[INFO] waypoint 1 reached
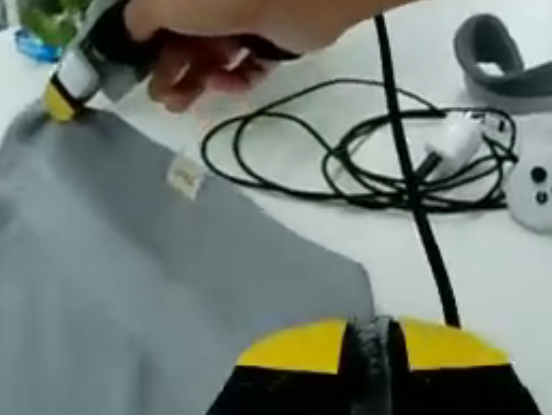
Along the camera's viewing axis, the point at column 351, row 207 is 38.2 cm out.
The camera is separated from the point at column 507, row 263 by 31.7 cm.
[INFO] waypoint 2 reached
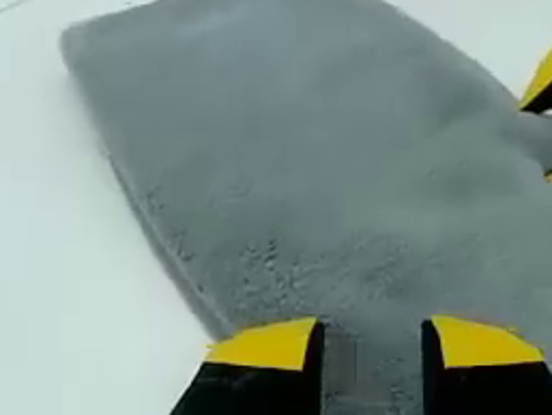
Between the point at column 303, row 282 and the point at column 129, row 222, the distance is 8.4 cm.
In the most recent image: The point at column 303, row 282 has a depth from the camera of 15.8 cm.
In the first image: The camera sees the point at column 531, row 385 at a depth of 23.7 cm.
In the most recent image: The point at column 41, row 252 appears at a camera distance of 18.7 cm.
